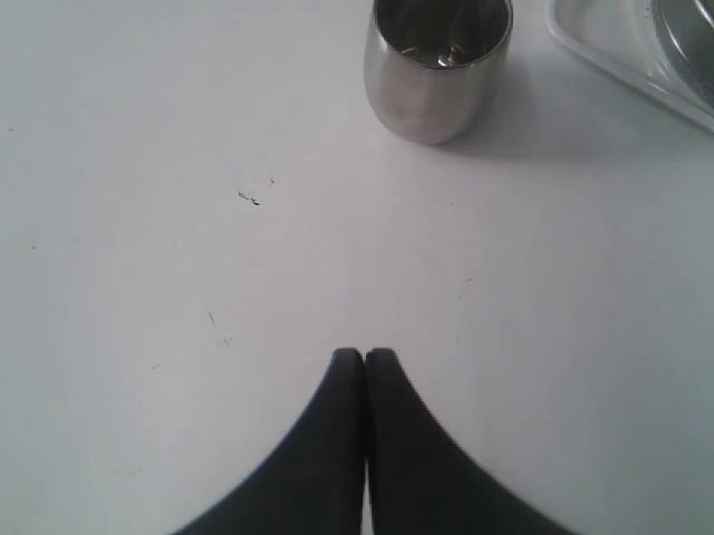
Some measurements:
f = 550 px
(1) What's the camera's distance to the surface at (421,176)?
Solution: 313 millimetres.
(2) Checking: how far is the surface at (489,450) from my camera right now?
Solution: 256 millimetres.
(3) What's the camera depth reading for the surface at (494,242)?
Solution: 298 millimetres.
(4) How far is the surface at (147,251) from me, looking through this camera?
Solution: 292 millimetres.
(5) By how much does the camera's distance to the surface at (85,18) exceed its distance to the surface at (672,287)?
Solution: 64 millimetres.
